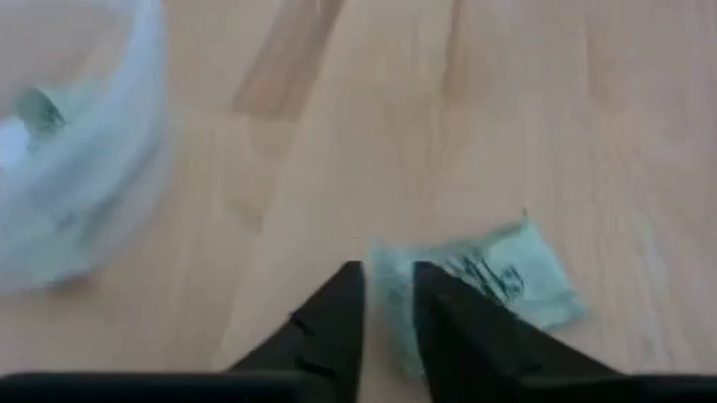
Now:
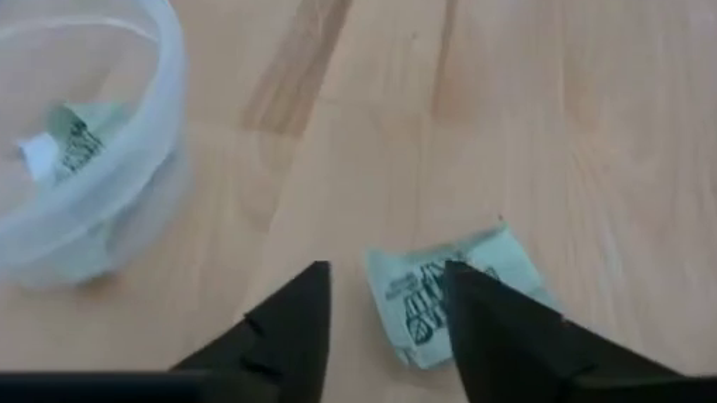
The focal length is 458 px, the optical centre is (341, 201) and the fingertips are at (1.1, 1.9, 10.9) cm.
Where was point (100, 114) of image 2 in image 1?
[73, 97]
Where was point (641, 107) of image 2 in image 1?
[675, 91]
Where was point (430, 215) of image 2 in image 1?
[444, 209]
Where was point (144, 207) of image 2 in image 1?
[122, 199]
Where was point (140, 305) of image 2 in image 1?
[119, 307]
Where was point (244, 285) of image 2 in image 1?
[234, 286]
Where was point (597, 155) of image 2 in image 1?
[629, 143]
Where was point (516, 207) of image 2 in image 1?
[539, 201]
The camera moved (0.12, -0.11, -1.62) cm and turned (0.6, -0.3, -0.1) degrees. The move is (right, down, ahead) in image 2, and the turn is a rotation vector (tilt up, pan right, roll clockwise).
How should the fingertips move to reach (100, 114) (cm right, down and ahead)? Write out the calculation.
In image 1: (73, 97)
Lens distortion: small
With the camera's turn undone = (73, 97) rotated by (-0.6, 0.3, 0.1) degrees = (77, 102)
Shift in x = 77 − 100 = -23 px
Pixels from centre = 77 − 341 = -264 px
Depth = (focal length × move right − pixels from centre × move ahead) ÷ shift = (458 × 0.12 − (-264) × (-1.62)) ÷ (-23) = (54.96 − 427.68) ÷ (-23) = -372.72 ÷ (-23) = 16.2 cm
Right of the camera = (x − centre x) × depth ÷ focal length = (100 − 341) × 16.2 ÷ 458 = -8.5 cm
Down from the camera = (y − centre y) × depth ÷ focal length = (114 − 201) × 16.2 ÷ 458 = -3.1 cm
Offset = (right, down, depth) − fingertips = (-8.5, -3.1, 16.2) − (1.1, 1.9, 10.9) = (-9.6, -5.0, 5.3) cm
Is that point where the fingertips would close? no
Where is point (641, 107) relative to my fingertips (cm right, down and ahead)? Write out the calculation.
In image 1: (675, 91)
Lens distortion: small
With the camera's turn undone = (675, 91) rotated by (-0.6, 0.3, 0.1) degrees = (678, 96)
Shift in x = 678 − 641 = 37 px
Pixels from centre = 678 − 341 = 337 px
Depth = (focal length × move right − pixels from centre × move ahead) ÷ shift = (458 × 0.12 − 337 × (-1.62)) ÷ 37 = (54.96 − (-545.94)) ÷ 37 = 600.9 ÷ 37 = 16.2 cm
Right of the camera = (x − centre x) × depth ÷ focal length = (641 − 341) × 16.2 ÷ 458 = 10.6 cm
Down from the camera = (y − centre y) × depth ÷ focal length = (107 − 201) × 16.2 ÷ 458 = -3.3 cm
Offset = (right, down, depth) − fingertips = (10.6, -3.3, 16.2) − (1.1, 1.9, 10.9) = (9.5, -5.2, 5.3) cm
Is that point where the fingertips would close? no
